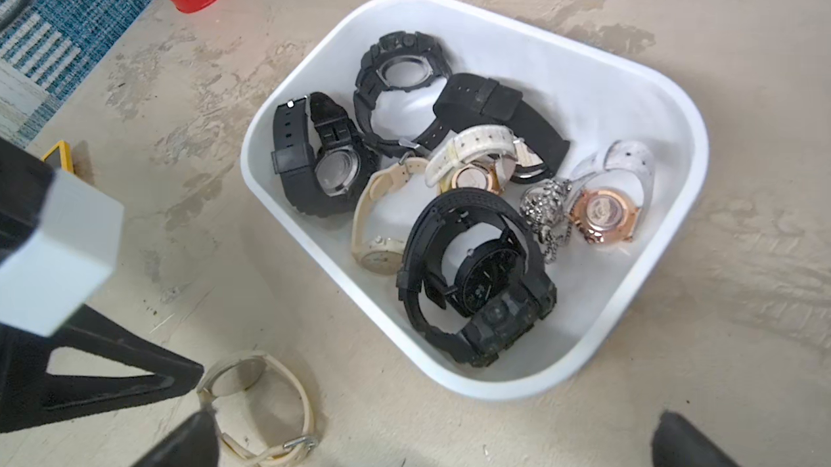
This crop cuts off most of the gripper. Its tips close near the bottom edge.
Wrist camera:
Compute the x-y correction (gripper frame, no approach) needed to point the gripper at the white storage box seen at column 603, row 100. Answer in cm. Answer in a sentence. The end effector points straight at the white storage box seen at column 603, row 100 after shifting 8.9 cm to the right and 2.2 cm up.
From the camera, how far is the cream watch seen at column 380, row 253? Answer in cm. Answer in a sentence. The range from the camera to the cream watch seen at column 380, row 253 is 26.2 cm.
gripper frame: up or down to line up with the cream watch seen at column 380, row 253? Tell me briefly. Move down.
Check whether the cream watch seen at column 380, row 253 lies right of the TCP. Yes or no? No.
